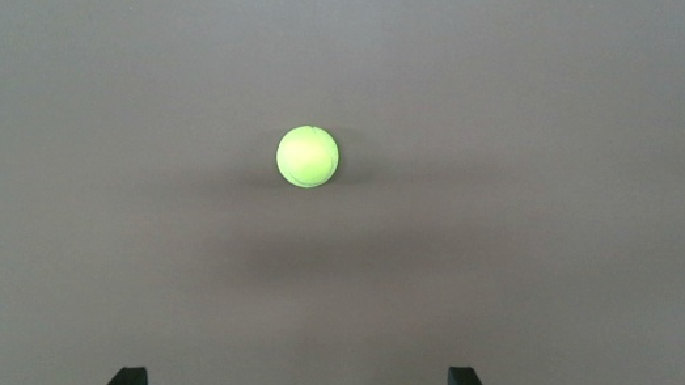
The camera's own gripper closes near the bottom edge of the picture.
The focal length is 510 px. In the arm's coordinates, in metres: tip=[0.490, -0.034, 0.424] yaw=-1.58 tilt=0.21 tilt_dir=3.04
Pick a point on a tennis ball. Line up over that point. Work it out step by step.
Tennis ball: pixel (308, 155)
Going straight down, the gripper lands at: (327, 136)
Error right in the picture ≈ -0.019 m
Error up in the picture ≈ -0.015 m
Picture right, in the arm's axes = (cos(yaw), sin(yaw)) = (cos(-1.58), sin(-1.58)) = (-0.009, -1.000)
Picture up, in the arm's axes = (-sin(yaw), cos(yaw)) = (1.000, -0.009)
Move = error right × picture right + error up × picture up = -0.019 × (-0.009, -1.000) + (-0.015) × (1.000, -0.009) = (-0.015, 0.019) m
New position = tip + move = (0.490, -0.034) + (-0.015, 0.019) = (0.475, -0.015) m
Distance to move = √((-0.015)² + 0.019²) = 0.024 m
Lined up before the move (within 0.02 m)? 0.024 ≥ 0.02, so no
